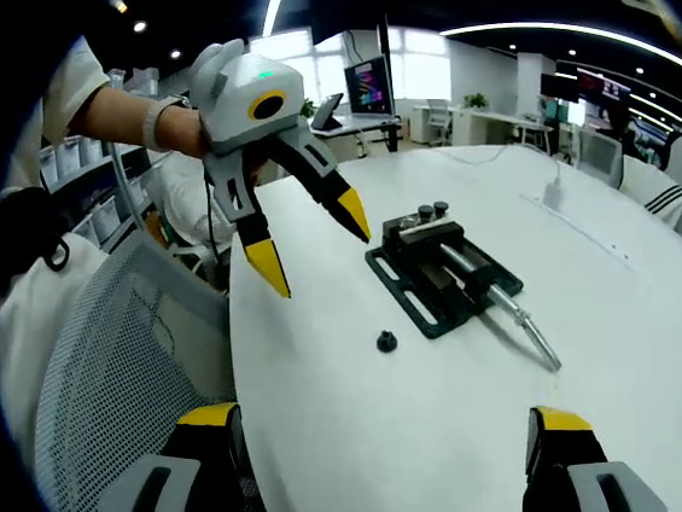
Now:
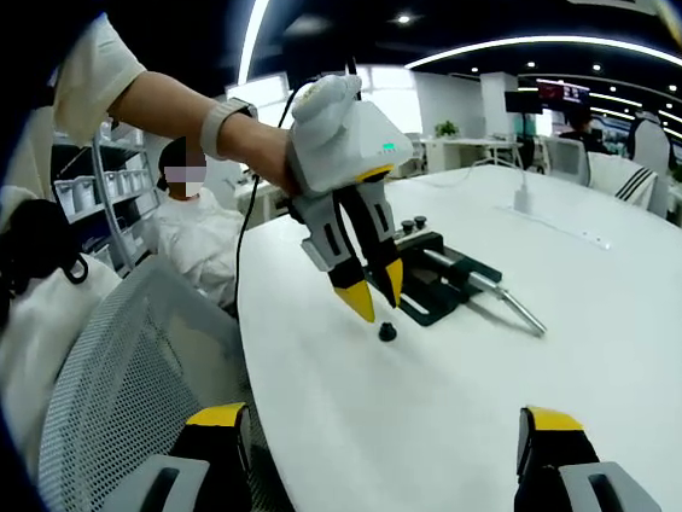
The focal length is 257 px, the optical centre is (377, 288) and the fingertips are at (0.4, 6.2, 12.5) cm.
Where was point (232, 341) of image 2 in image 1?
[222, 324]
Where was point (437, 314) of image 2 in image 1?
[446, 326]
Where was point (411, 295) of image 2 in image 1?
[419, 296]
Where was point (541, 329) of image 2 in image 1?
[556, 364]
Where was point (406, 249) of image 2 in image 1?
[419, 240]
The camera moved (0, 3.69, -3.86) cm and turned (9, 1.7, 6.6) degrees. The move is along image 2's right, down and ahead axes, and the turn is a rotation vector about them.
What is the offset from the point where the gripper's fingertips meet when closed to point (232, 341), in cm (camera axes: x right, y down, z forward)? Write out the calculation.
Same point in image 1: (222, 324)
Lens distortion: noticeable, but triangulation still works here
Without the rotation = (222, 324) rotated by (-9, -1.7, -6.6) degrees = (213, 387)
Shift in y = 387 - 341 = 46 px
Pixels from centre = 387 - 288 = 99 px
Depth = (focal length × move down - pixels from centre × move ahead) / shift = (257 × 3.69 - 99 × (-3.86)) / 46 = (948.33 - (-382.14)) / 46 = 1330.47 / 46 = 28.9 cm
Right of the camera ≈ -18.7 cm
Down from the camera ≈ 6.7 cm
From the fingertips = (right, down, depth) - fingertips = (-18.7, 6.7, 28.9) - (0.4, 6.2, 12.5) = (-19.1, 0.5, 16.4) cm
Between the fingers? no
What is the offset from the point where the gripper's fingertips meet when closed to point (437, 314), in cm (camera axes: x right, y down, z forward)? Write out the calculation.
Same point in image 1: (446, 326)
Lens distortion: small
Without the rotation = (446, 326) rotated by (-9, -1.7, -6.6) degrees = (446, 360)
Shift in y = 360 - 314 = 46 px
Pixels from centre = 360 - 288 = 72 px
Depth = (focal length × move down - pixels from centre × move ahead) / shift = (257 × 3.69 - 72 × (-3.86)) / 46 = (948.33 - (-277.92)) / 46 = 1226.25 / 46 = 26.7 cm
Right of the camera ≈ 6.4 cm
Down from the camera ≈ 2.7 cm
From the fingertips = (right, down, depth) - fingertips = (6.4, 2.7, 26.7) - (0.4, 6.2, 12.5) = (6.0, -3.5, 14.2) cm
Between the fingers? no
